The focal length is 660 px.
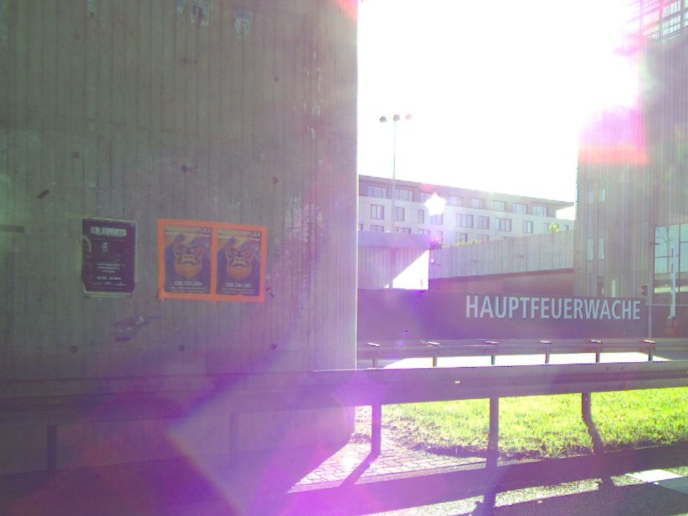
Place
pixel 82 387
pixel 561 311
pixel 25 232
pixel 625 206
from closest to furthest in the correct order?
pixel 82 387 < pixel 25 232 < pixel 561 311 < pixel 625 206

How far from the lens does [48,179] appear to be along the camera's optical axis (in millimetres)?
5535

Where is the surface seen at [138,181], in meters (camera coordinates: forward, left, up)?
(5.77, 1.69, 0.59)

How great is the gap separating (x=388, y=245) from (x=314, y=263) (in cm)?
2396

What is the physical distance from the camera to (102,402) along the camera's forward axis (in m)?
4.74

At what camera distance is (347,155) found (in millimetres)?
6861

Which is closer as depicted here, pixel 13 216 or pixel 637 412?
pixel 13 216

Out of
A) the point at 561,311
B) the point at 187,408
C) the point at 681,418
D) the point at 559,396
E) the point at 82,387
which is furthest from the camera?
the point at 561,311

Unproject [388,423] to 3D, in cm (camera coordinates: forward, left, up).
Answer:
(703, -48, -172)

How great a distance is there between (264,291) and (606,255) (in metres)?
53.0

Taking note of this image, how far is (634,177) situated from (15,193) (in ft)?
175

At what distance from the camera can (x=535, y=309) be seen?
109 feet

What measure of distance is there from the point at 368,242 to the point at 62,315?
2439 centimetres

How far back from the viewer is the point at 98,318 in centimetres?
556

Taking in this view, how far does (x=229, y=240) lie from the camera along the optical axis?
6070mm

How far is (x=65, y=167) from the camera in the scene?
18.2 ft

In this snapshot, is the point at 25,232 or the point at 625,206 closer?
the point at 25,232

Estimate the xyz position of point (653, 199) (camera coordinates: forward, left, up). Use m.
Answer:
(49.91, -24.20, 4.44)

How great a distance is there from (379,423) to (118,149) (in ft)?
12.4

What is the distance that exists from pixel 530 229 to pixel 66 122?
61.2m

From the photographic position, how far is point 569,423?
259 inches

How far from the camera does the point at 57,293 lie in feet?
18.0
